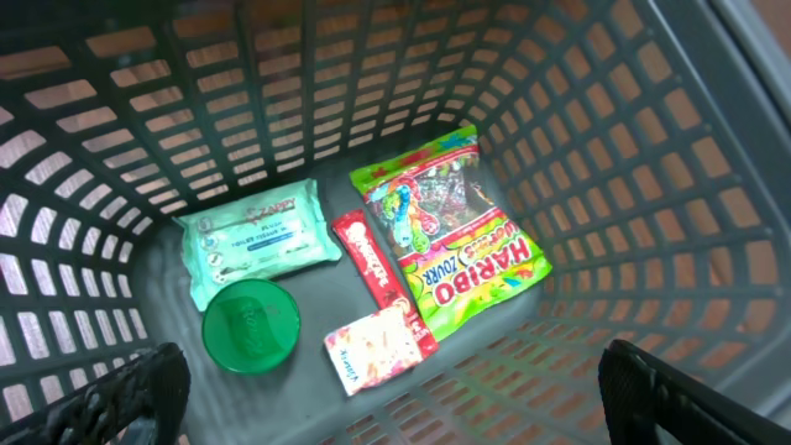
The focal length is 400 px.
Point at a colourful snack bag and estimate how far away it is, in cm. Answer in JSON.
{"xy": [471, 260], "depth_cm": 38.7}
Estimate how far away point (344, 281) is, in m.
0.38
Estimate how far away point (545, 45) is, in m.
0.31
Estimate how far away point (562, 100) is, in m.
0.32
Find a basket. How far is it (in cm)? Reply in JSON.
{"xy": [182, 104], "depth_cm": 23.4}
